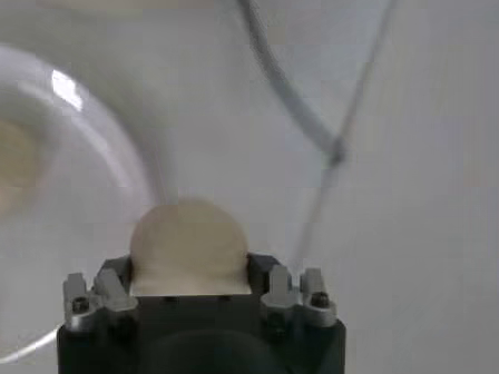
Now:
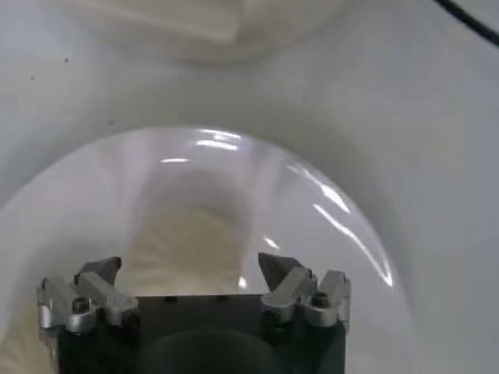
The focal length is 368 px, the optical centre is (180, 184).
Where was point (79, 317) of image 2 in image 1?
on the gripper
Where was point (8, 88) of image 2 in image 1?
out of view
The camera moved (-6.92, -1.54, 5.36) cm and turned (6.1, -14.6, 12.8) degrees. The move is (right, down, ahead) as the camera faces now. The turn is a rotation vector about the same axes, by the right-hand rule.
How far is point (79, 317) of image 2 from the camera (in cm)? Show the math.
Same point in image 1: it moves with the camera, so can't triangulate
Depth ≈ 14.8 cm
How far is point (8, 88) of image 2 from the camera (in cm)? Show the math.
Same point in image 1: out of view, so can't triangulate
Depth ≈ 28.2 cm
